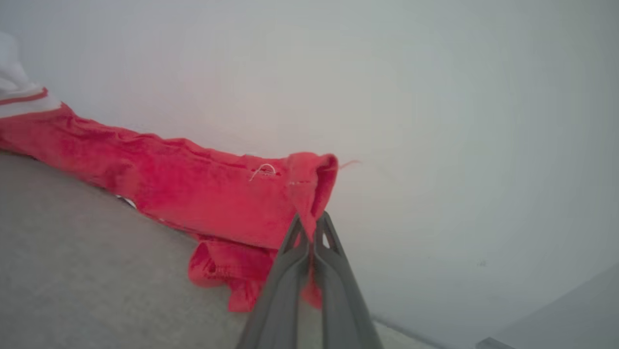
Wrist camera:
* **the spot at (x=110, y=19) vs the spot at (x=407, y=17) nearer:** The spot at (x=407, y=17).
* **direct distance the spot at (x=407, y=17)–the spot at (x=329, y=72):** 0.068m.
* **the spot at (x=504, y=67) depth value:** 0.166m.
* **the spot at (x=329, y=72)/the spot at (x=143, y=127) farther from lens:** The spot at (x=143, y=127).
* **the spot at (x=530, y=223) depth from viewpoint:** 0.227m.
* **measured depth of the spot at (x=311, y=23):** 0.187m.
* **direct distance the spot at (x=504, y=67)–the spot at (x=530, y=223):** 0.156m.
